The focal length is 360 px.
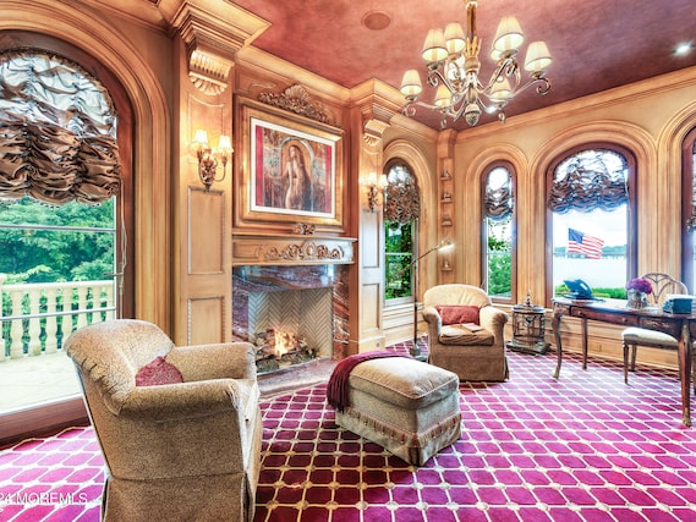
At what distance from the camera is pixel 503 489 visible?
2023 mm

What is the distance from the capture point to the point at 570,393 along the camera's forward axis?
11.1 ft

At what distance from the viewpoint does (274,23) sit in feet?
10.7

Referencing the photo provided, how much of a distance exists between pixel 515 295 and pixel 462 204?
1.70 meters

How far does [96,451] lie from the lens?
2524 millimetres

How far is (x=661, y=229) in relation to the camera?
417cm

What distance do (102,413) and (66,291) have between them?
5.75ft

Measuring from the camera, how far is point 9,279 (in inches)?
106

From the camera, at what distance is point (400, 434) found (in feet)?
7.66

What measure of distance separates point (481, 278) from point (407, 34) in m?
3.76

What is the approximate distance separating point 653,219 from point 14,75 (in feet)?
20.9

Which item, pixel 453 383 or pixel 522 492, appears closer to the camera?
pixel 522 492

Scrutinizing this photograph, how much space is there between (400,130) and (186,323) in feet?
13.4

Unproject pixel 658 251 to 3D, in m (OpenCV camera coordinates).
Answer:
(3.78, -0.12, 4.19)

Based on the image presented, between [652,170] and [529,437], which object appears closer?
[529,437]

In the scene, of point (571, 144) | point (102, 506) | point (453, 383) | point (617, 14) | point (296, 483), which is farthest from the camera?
point (571, 144)

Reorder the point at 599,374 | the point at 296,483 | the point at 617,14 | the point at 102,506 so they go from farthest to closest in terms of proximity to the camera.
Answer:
the point at 599,374, the point at 617,14, the point at 296,483, the point at 102,506

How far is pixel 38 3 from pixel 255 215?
216cm

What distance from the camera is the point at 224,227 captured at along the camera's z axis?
3340 mm

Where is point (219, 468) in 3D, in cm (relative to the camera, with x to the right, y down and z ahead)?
(-60, 98, 170)

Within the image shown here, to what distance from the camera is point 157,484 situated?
1.68 meters

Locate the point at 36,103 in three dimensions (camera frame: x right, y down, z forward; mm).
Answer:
(-2258, -1145, 2659)
